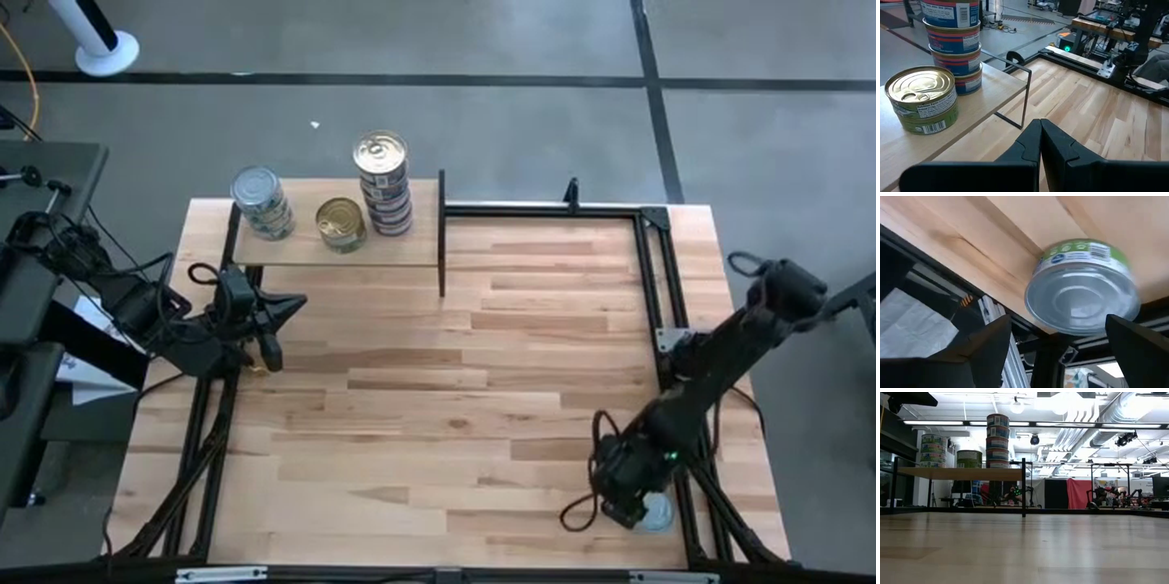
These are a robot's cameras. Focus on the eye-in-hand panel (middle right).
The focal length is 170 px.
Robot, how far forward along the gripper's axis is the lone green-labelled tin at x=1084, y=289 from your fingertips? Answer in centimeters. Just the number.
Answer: 2.3
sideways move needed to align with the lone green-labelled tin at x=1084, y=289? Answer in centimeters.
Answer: 1.8 right
